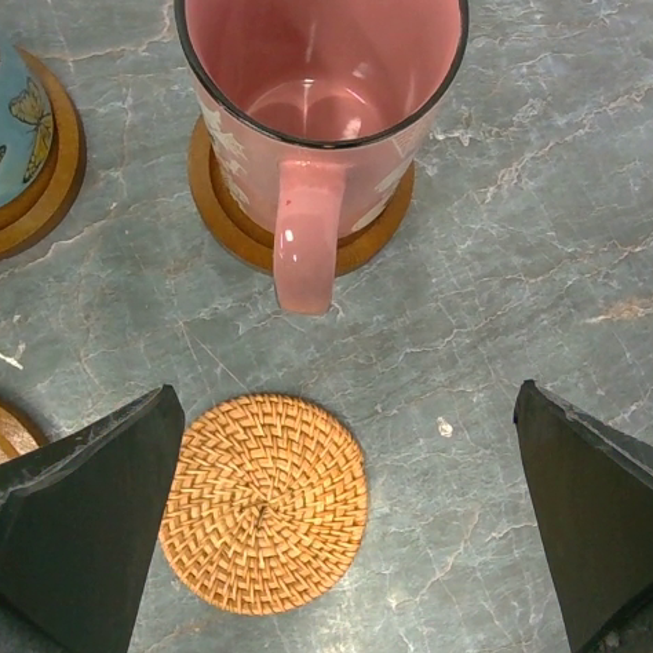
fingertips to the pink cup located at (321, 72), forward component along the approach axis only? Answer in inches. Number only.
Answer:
7.4
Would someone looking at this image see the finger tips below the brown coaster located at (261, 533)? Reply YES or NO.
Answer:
NO.
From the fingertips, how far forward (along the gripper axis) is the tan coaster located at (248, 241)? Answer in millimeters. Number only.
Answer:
128
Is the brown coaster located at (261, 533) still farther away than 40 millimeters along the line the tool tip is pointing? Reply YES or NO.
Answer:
NO.
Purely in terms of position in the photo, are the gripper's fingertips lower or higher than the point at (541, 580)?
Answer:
Higher.
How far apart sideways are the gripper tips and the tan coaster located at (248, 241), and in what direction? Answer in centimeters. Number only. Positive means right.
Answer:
-4.8
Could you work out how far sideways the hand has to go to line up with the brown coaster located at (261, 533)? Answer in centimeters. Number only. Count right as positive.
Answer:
-4.1
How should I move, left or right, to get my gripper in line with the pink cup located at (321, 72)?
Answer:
left
